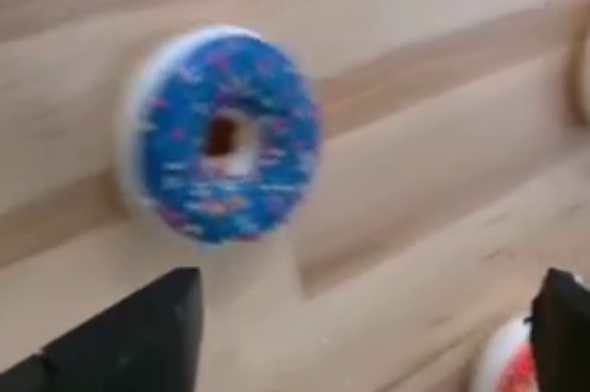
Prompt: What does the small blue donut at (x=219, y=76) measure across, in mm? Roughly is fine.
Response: 43 millimetres.

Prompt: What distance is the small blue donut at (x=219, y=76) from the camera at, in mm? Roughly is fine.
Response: 138 millimetres.

